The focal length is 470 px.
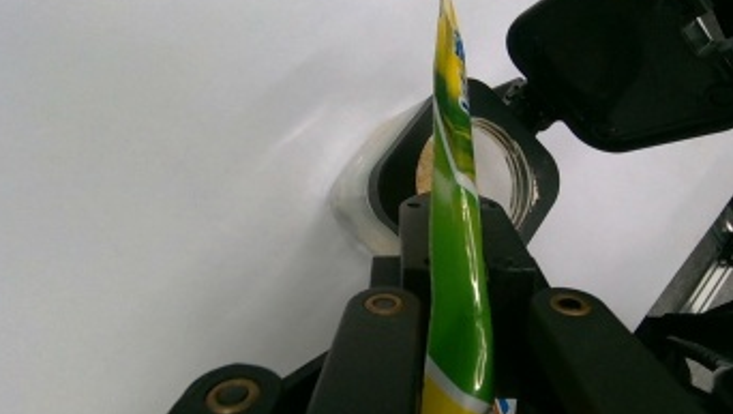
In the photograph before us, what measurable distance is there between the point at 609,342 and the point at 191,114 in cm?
22.2

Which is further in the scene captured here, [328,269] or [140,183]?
[328,269]

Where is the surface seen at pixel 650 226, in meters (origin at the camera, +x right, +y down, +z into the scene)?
(0.214, 0.014, 0.334)

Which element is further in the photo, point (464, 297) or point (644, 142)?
point (644, 142)

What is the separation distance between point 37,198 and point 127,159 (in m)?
0.040

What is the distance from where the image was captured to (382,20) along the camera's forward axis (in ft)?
0.894

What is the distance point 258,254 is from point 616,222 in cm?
25.0

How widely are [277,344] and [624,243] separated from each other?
25.3cm

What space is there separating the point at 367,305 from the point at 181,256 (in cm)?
18.1

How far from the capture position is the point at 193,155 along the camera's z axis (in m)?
0.238

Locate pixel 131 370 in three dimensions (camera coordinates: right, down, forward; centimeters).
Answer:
(-11.1, 7.7, 22.5)

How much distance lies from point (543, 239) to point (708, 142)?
181 mm

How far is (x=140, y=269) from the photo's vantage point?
22.8 cm

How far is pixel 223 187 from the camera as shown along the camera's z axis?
24.2 cm

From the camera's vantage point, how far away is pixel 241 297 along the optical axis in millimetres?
242

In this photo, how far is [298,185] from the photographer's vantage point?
0.254 meters

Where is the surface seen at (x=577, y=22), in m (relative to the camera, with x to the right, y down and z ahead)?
(0.074, -0.065, 0.160)

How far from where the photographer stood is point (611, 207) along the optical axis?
323mm

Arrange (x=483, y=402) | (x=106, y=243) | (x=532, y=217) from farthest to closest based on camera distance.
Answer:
(x=106, y=243)
(x=532, y=217)
(x=483, y=402)

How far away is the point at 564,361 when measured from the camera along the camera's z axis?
0.061m

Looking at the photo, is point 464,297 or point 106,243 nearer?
point 464,297

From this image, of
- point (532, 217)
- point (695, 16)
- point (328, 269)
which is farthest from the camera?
point (328, 269)

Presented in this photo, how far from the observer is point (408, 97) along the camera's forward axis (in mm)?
276
